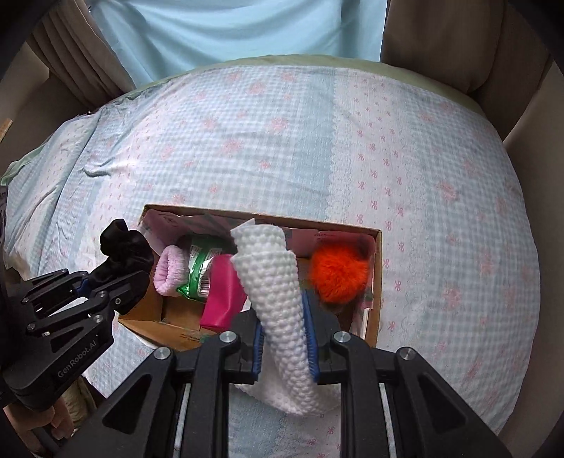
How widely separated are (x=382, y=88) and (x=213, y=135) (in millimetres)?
430

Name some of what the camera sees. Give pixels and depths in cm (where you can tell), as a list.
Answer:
- black scrunchie [121, 252]: 13.2 cm
- pink pouch [223, 296]: 24.5 cm
- white dimpled cloth [275, 292]: 9.8 cm
- green packet [198, 267]: 27.8 cm
- light blue cloth [246, 31]

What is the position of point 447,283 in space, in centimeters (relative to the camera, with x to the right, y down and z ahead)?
(26.7, 6.8, 27.1)

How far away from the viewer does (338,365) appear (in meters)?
0.068

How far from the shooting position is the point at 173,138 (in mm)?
437

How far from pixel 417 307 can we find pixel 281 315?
0.277 metres

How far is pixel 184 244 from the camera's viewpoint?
0.334 metres

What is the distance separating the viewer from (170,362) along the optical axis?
60mm

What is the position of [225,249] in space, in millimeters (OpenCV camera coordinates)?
(-80, 12, 298)

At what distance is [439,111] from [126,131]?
0.920m

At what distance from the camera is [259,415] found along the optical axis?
0.246 metres

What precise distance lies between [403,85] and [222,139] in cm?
49.9

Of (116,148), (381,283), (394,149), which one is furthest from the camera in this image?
(116,148)

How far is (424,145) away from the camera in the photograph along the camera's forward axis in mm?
346

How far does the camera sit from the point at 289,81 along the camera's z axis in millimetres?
443

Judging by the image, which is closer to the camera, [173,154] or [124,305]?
[124,305]

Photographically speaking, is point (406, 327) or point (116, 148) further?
point (116, 148)

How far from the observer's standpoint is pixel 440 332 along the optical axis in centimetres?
24.9
